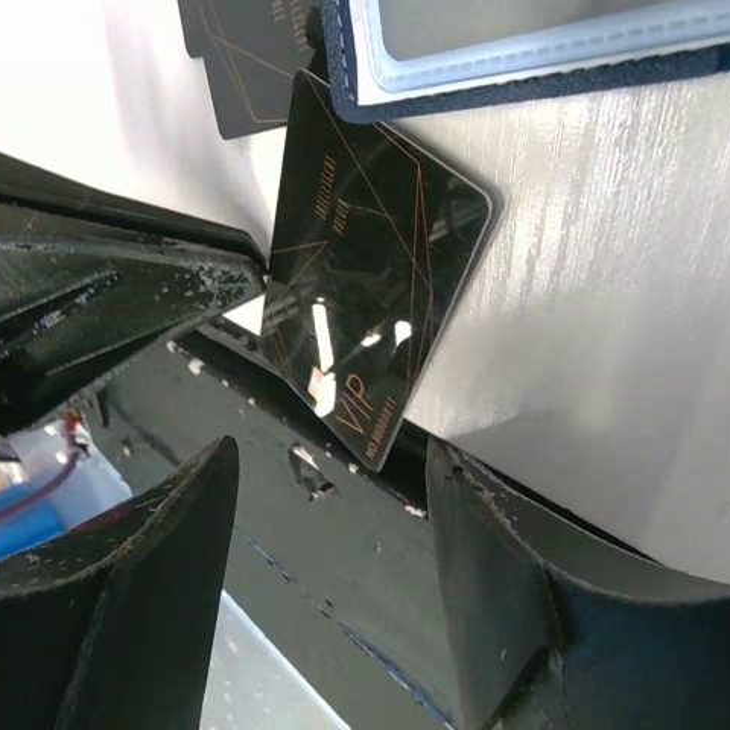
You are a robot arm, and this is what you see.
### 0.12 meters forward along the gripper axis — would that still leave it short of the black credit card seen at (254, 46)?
no

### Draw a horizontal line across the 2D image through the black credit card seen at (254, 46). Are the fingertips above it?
no

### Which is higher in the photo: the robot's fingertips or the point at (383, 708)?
the robot's fingertips

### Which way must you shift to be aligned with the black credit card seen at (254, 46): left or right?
left

